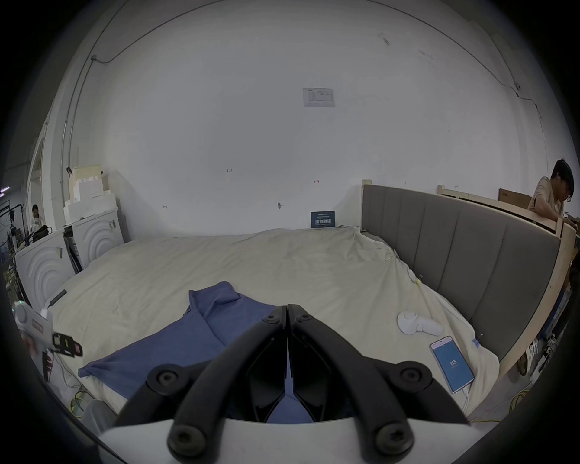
distance from camera to point 204,216: 122.0 cm
distance from camera to point 397,145: 105.7 cm
distance from camera to point 404,238: 61.4 cm
distance from camera to point 218,265: 73.5 cm
distance from camera to point 351,249: 77.7 cm
distance from camera to point 339,221: 123.9 cm
